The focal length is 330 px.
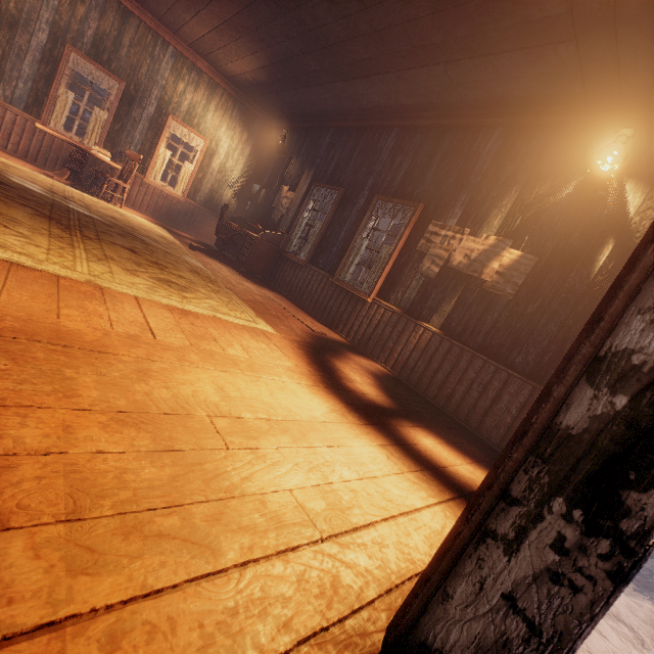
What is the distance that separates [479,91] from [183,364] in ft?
16.8

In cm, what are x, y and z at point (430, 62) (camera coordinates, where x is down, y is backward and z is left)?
(-353, -438, -139)

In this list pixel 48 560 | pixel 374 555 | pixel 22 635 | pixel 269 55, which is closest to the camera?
pixel 22 635

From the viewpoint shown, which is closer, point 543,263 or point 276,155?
point 543,263

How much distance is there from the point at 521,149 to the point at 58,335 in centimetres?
526

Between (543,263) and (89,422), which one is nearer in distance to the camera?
(89,422)

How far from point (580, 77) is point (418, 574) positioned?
490cm

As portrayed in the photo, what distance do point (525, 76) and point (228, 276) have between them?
494 centimetres

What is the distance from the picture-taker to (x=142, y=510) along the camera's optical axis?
965 millimetres

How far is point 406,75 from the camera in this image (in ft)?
15.9

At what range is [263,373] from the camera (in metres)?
2.39

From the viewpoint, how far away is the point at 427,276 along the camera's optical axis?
4.78 metres

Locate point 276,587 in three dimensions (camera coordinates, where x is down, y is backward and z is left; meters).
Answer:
(0.75, -0.95, 0.15)

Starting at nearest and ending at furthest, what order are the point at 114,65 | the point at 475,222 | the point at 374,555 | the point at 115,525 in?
1. the point at 115,525
2. the point at 374,555
3. the point at 475,222
4. the point at 114,65

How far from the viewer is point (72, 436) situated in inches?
42.6

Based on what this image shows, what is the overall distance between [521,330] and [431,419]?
4.92ft

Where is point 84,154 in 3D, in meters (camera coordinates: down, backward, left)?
(-3.46, -6.56, 4.87)

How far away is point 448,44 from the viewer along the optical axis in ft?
13.0

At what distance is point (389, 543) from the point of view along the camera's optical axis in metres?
1.36

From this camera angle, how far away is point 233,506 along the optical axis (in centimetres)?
114

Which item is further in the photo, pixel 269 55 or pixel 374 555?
pixel 269 55

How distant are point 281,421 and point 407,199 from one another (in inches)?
184

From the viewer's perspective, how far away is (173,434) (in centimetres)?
133
